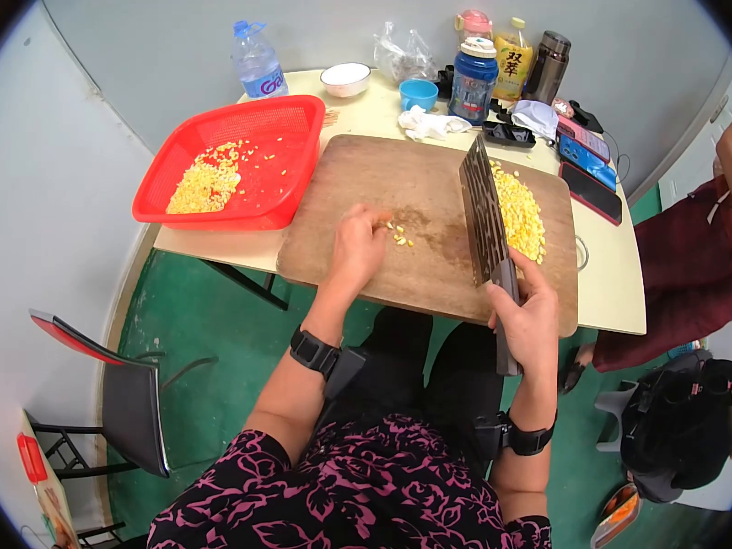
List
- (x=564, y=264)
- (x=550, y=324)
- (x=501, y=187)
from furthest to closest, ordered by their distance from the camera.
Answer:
(x=501, y=187)
(x=564, y=264)
(x=550, y=324)

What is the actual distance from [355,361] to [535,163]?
49.4 cm

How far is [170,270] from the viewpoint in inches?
51.35

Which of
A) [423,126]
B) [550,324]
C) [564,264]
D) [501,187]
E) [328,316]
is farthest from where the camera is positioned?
[423,126]

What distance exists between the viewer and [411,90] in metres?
0.500

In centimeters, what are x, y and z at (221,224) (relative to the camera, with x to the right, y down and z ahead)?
(-22.9, -8.0, 40.1)

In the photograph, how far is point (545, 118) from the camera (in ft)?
1.502

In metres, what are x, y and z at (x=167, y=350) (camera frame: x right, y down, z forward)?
(-1.009, 0.385, 1.132)

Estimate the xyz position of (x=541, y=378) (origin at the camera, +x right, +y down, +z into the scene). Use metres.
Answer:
(0.163, 0.097, 0.211)

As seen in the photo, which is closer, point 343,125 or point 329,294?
point 329,294

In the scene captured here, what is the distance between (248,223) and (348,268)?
19.8 centimetres

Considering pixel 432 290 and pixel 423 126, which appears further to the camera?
pixel 423 126

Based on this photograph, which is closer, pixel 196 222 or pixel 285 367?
pixel 285 367

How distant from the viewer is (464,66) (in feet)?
1.267

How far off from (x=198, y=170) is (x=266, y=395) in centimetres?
48.3

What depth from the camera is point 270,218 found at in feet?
1.314

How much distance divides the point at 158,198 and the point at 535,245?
2.299 ft

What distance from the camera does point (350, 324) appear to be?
3.713 feet

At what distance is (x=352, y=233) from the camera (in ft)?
1.025

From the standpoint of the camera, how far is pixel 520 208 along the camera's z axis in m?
0.368

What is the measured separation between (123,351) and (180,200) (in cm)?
134.6

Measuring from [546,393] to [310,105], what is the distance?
0.546 meters

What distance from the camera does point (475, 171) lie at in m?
0.341
